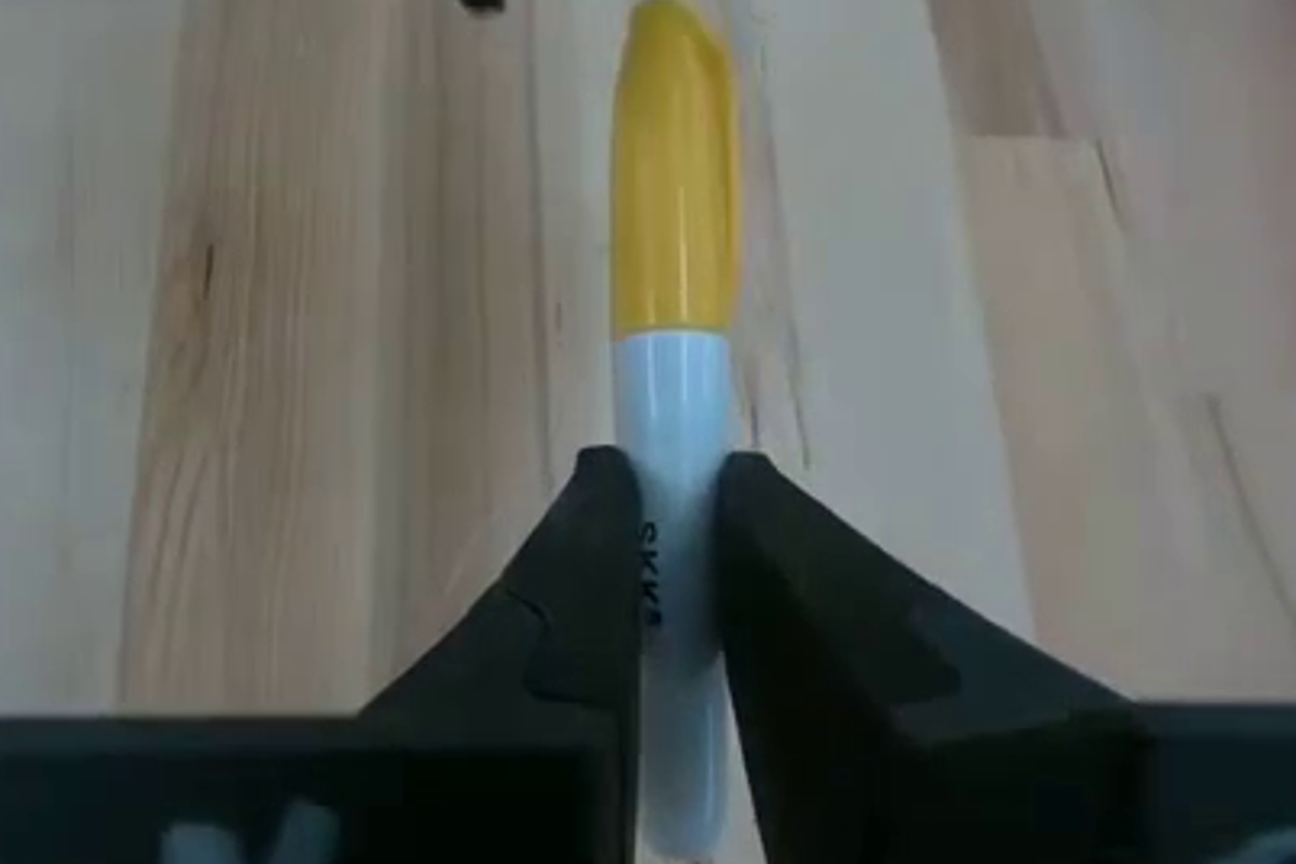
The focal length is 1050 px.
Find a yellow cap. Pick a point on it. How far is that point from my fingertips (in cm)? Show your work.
Where the fingertips would meet: at (677, 486), depth ≈ 10.9 cm
Yellow cap: at (675, 98), depth ≈ 11.2 cm
Ahead = object depth - fingertip depth = 11.2 - 10.9 = 0.3 cm
Right of the fingertips ≈ 0.0 cm
Down from the fingertips ≈ -4.1 cm
Distance = sqrt(ahead^2 + right^2 + down^2) = sqrt(0.3^2 + 0.0^2 + (-4.1)^2) = 4.1 cm
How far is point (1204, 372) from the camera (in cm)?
23.6
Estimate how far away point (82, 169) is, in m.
0.212
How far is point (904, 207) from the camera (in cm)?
23.8
